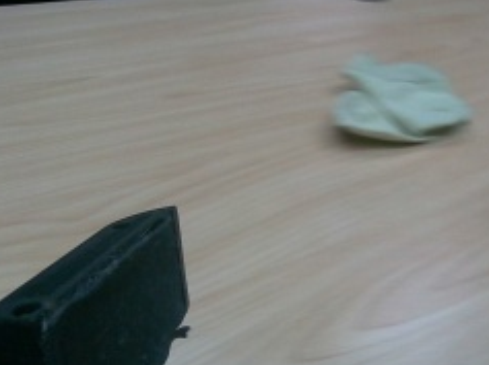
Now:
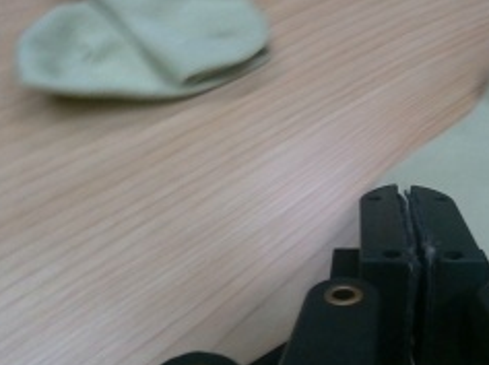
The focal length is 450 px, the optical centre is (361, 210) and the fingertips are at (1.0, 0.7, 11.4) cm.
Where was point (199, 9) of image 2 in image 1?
[423, 96]
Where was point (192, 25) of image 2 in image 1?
[420, 104]
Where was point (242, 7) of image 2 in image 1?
[450, 97]
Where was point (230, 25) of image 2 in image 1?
[443, 105]
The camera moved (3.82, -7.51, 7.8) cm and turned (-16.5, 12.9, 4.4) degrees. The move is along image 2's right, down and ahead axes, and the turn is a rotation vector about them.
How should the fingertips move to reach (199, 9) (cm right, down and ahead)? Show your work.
Match in image 1: (423, 96)
Lens distortion: small
Corrected for the turn = (423, 96) rotated by (16.5, -12.9, -4.4) degrees = (306, -58)
Shift in x = 306 - 199 = 107 px
Pixels from centre = 306 - 361 = -55 px
Depth = (focal length · move right - pixels from centre · move ahead) / shift = (450 · 3.82 - (-55) · 7.8) / 107 = (1719 - (-429)) / 107 = 2148 / 107 = 20.1 cm
Right of the camera = (x - centre x) · depth / focal length = (199 - 361) · 20.1 / 450 = -7.2 cm
Down from the camera = (y - centre y) · depth / focal length = (9 - 210) · 20.1 / 450 = -9.0 cm
From the fingertips = (right, down, depth) - fingertips = (-7.2, -9.0, 20.1) - (1.0, 0.7, 11.4) = (-8.2, -9.7, 8.7) cm
Is that point where the fingertips would close? no
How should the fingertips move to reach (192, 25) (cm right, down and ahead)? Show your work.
Match in image 1: (420, 104)
Lens distortion: small
Corrected for the turn = (420, 104) rotated by (16.5, -12.9, -4.4) degrees = (304, -48)
Shift in x = 304 - 192 = 112 px
Pixels from centre = 304 - 361 = -57 px
Depth = (focal length · move right - pixels from centre · move ahead) / shift = (450 · 3.82 - (-57) · 7.8) / 112 = (1719 - (-444.6)) / 112 = 2163.6 / 112 = 19.3 cm
Right of the camera = (x - centre x) · depth / focal length = (192 - 361) · 19.3 / 450 = -7.2 cm
Down from the camera = (y - centre y) · depth / focal length = (25 - 210) · 19.3 / 450 = -7.9 cm
From the fingertips = (right, down, depth) - fingertips = (-7.2, -7.9, 19.3) - (1.0, 0.7, 11.4) = (-8.2, -8.6, 7.9) cm
Is that point where the fingertips would close? no
